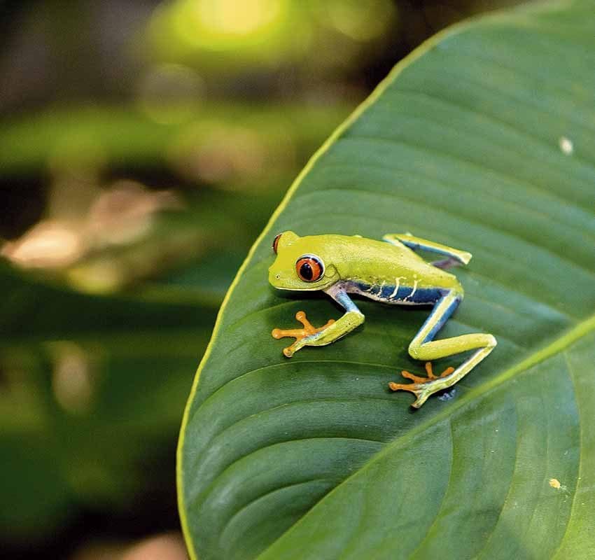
- what length is the frog @ <381, 285>
1. 2.9 cm
2. 6.2 cm
- 2
- If I'm looking through this camera, how far away is the frog @ <381, 285>?
1. 25.4 cm
2. 39.8 cm
3. 10.3 cm
4. 16.2 cm
- 1
